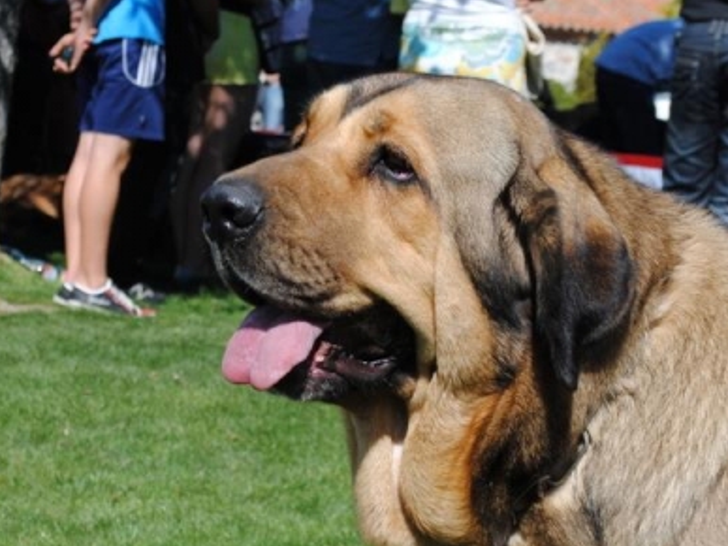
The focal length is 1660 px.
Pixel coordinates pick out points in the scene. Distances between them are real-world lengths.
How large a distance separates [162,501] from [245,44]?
517 cm

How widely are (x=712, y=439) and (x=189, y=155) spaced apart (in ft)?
24.4

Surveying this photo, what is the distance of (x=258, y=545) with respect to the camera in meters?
5.34

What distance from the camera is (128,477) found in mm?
6028

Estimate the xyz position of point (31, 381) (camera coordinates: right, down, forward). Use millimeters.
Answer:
(-1457, 473, 7265)

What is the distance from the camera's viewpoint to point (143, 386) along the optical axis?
7.35m

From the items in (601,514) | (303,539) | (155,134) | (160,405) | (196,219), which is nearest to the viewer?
(601,514)

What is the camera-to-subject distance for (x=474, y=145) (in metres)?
3.44

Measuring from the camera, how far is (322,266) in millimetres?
3348

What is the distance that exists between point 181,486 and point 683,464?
303cm

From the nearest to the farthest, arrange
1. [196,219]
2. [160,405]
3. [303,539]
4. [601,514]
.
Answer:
1. [601,514]
2. [303,539]
3. [160,405]
4. [196,219]

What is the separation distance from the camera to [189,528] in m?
5.48

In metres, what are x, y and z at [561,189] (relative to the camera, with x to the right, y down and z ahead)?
(0.40, -0.17, 3.33)

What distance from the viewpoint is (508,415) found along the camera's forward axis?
3.32 metres

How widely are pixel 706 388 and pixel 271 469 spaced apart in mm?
3181

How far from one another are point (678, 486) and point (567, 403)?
269 mm

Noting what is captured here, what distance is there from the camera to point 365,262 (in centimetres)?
338

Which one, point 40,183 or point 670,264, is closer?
point 670,264

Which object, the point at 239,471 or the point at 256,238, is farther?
the point at 239,471

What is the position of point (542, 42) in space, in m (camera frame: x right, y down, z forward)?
(0.91, -1.17, 8.44)

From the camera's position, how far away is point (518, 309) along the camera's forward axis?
3.30m

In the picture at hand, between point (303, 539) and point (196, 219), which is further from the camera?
point (196, 219)

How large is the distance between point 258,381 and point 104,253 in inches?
211
